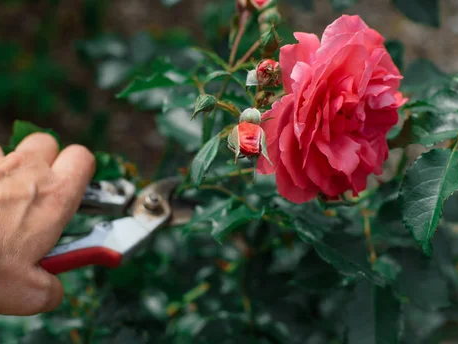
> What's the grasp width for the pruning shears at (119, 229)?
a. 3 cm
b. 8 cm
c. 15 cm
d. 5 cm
d. 5 cm
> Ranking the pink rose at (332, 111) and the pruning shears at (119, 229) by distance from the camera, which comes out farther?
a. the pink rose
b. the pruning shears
b. the pruning shears
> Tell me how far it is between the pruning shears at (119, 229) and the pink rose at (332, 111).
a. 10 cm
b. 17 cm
b. 17 cm
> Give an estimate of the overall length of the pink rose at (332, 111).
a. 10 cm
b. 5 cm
a. 10 cm
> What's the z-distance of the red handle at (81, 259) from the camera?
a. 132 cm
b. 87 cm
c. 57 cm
c. 57 cm
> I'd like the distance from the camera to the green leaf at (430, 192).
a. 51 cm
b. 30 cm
a. 51 cm
